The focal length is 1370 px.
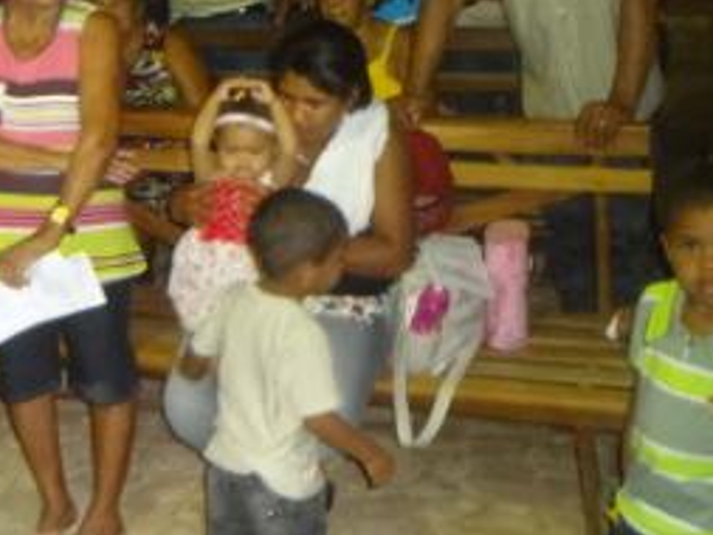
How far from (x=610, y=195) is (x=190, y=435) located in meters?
1.63

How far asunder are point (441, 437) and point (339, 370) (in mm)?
1020

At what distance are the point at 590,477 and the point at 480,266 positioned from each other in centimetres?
69

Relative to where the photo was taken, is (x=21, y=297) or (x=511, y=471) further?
(x=511, y=471)

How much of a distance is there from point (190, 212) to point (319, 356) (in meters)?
0.86

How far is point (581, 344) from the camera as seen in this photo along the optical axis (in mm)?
4180

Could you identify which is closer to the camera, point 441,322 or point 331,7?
point 441,322

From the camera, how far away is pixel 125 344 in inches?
160

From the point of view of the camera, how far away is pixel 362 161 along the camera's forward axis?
380 centimetres

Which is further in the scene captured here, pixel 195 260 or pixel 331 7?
pixel 331 7

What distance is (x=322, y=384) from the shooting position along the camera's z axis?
3.22m

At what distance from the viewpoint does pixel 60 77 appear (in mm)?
3734

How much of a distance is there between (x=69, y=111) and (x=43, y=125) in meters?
0.08

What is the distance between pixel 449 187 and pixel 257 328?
4.00 feet

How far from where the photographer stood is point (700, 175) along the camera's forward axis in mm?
2964

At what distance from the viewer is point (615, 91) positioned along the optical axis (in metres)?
4.33

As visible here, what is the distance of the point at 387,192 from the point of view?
378 centimetres

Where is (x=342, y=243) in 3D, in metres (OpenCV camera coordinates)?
(-0.03, -0.06, 3.27)

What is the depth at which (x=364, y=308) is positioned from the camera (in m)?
3.92

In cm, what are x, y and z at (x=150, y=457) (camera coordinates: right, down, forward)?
(-71, 65, 479)

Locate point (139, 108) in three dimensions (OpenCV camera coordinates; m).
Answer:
(-0.78, -0.58, 4.94)
